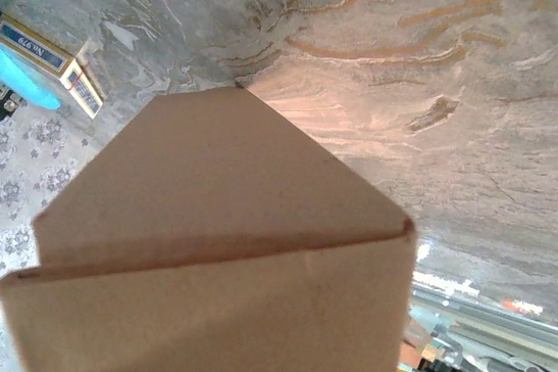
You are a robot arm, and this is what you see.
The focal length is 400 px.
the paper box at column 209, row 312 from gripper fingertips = 0.057 meters.
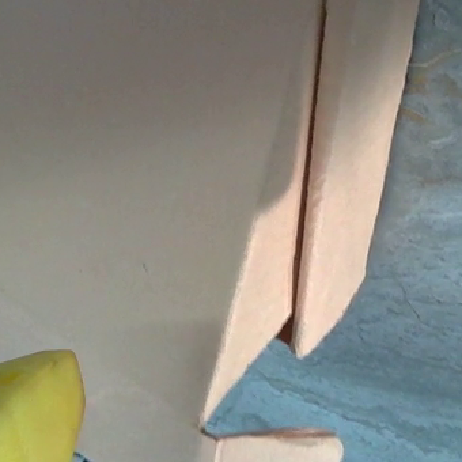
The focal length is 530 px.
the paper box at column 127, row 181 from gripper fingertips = 0.053 meters.
